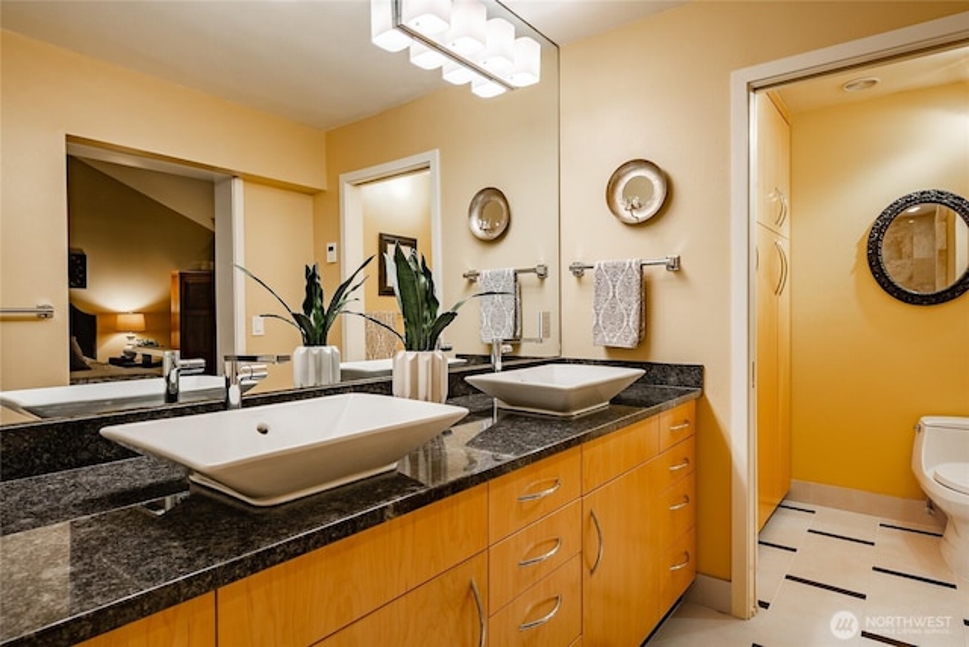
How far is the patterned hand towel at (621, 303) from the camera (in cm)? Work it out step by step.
Opposite edges: (618, 260), (617, 348)
True size ~ 36.2 cm
Size in the image = sqrt((618 - 617)**2 + (348 - 260)**2) = 88 px
Focal length ~ 550 px
Depth = focal length * true size / size in the image = 550 * 36.2 / 88 = 226.2 cm
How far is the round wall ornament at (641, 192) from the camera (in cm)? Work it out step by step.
Opposite edges: (637, 158), (637, 225)
True size ~ 27.4 cm
Size in the image = 225 - 158 = 67 px
Depth = focal length * true size / size in the image = 550 * 27.4 / 67 = 224.9 cm
